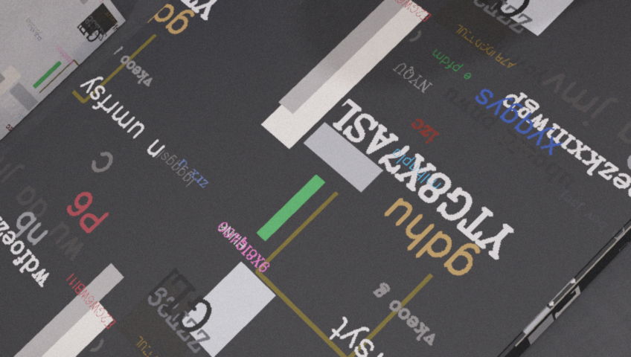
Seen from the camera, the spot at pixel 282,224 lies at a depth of 33 centimeters.
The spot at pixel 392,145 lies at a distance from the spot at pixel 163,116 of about 8 centimeters.
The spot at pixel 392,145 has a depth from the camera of 33 centimeters.
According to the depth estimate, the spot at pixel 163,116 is 36 centimeters from the camera.
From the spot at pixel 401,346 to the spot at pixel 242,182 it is 7 centimeters.
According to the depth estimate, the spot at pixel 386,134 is 33 centimeters from the camera.
